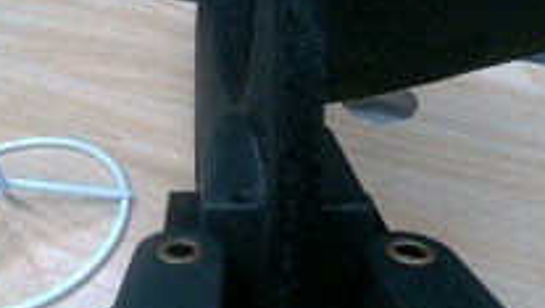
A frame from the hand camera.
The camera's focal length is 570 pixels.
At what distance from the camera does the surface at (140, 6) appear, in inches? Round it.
20 inches
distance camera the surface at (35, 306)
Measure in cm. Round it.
27 centimetres
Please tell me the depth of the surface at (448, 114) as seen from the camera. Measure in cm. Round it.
38 centimetres
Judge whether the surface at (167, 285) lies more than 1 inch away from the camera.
yes
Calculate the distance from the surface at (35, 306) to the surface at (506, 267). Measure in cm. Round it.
23 centimetres
